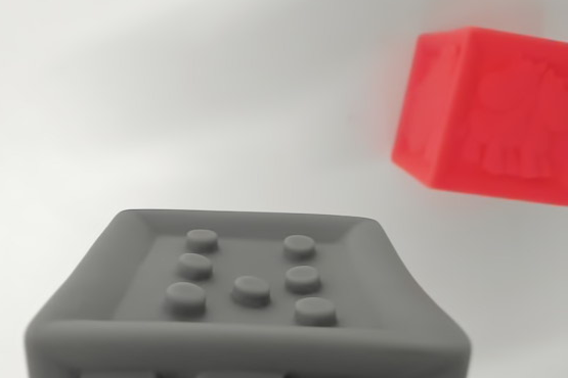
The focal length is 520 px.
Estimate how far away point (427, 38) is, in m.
0.21
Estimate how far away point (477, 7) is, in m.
0.21
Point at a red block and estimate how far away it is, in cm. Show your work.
Position in the image: (482, 130)
Edges: (478, 193), (500, 31)
Apparent span = √((500 − 478)² + (193 − 31)²) = 163 px
Real span ≈ 5.3 cm
Distance from the camera = focal length × real span ÷ apparent span = 520 × 5.3 ÷ 163 = 16.9 cm
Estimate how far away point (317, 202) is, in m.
0.24
